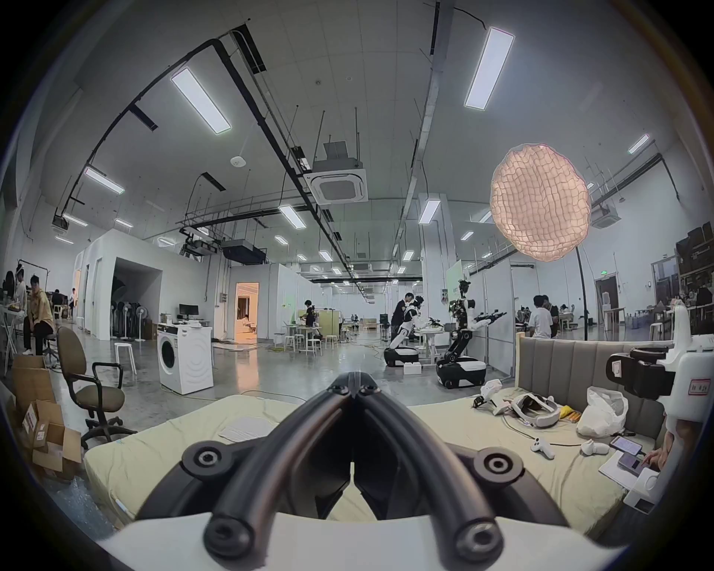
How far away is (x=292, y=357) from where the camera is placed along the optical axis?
201.80 inches

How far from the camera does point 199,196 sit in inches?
227.70

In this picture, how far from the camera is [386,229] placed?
9024 mm

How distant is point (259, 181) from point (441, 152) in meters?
5.416

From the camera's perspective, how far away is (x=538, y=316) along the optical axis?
2.666m

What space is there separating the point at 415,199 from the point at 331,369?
6110 mm

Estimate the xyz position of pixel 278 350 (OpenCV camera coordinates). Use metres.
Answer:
(-2.394, 1.945, 5.940)

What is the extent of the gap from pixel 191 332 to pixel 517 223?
346.1cm

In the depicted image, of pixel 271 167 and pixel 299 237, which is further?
pixel 299 237

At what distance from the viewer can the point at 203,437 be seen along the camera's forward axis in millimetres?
579

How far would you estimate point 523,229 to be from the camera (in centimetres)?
121.7

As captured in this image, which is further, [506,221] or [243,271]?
[243,271]

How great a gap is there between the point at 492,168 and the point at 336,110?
472.6cm

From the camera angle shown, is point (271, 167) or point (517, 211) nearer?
point (517, 211)

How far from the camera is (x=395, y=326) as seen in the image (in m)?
4.418

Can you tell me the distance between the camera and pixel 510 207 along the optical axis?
1248 millimetres

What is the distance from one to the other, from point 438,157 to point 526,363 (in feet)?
18.695

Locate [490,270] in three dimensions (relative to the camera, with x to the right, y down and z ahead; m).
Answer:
(2.311, -0.277, 3.193)

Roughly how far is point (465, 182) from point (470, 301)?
5.187 metres

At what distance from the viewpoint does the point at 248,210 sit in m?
6.984

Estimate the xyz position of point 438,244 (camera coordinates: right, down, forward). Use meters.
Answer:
(2.671, -1.397, 6.542)

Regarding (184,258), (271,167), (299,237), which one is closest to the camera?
(271,167)

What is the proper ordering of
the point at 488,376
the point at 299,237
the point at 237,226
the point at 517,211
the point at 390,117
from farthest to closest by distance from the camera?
the point at 299,237 → the point at 237,226 → the point at 390,117 → the point at 488,376 → the point at 517,211
